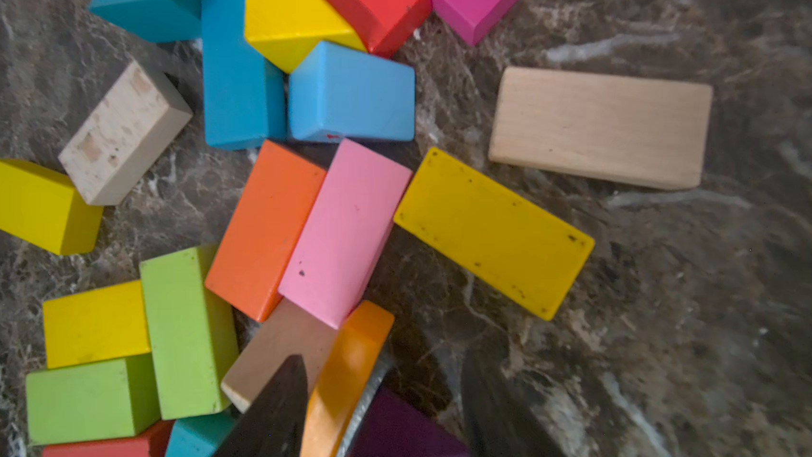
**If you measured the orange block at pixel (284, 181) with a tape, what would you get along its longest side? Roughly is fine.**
~60 millimetres

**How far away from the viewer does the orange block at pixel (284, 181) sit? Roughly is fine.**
~124 millimetres

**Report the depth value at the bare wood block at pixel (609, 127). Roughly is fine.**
~101 millimetres

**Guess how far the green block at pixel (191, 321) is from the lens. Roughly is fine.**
~129 millimetres

